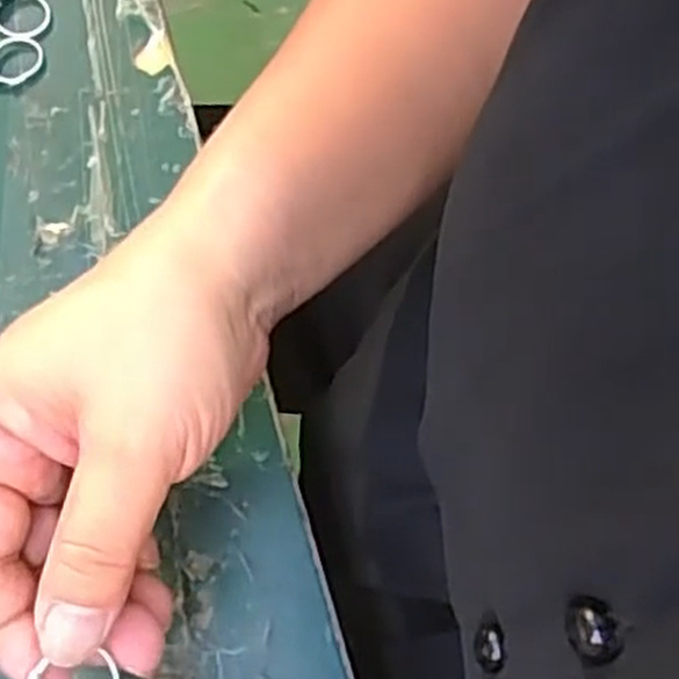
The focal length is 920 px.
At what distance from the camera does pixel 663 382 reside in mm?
180

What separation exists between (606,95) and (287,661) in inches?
7.29

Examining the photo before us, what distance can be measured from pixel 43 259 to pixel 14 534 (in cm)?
12.5

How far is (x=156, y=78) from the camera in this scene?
0.341m

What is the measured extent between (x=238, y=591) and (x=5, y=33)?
0.227 meters

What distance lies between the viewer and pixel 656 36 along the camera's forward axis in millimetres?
188

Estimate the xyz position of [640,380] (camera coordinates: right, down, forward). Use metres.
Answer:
(0.057, 0.007, 0.184)

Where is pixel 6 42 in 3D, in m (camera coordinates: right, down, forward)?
(-0.131, -0.117, 0.340)

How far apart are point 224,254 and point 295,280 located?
0.107 ft

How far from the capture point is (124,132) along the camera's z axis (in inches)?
13.12

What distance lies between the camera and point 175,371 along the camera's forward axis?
0.220m

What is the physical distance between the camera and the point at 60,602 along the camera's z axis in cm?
21.8

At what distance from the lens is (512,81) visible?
23.0 centimetres

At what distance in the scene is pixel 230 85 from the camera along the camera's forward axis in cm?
117.3

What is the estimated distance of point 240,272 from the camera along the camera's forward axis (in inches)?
9.37

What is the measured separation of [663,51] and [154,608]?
7.14 inches

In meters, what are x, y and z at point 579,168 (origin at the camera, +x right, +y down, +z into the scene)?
(0.051, -0.037, 0.200)
